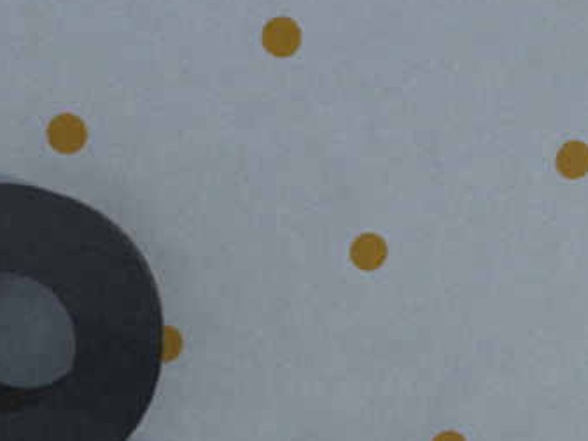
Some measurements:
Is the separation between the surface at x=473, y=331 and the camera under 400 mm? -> Yes
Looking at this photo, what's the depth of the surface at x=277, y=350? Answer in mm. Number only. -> 147
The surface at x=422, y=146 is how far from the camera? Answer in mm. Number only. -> 156
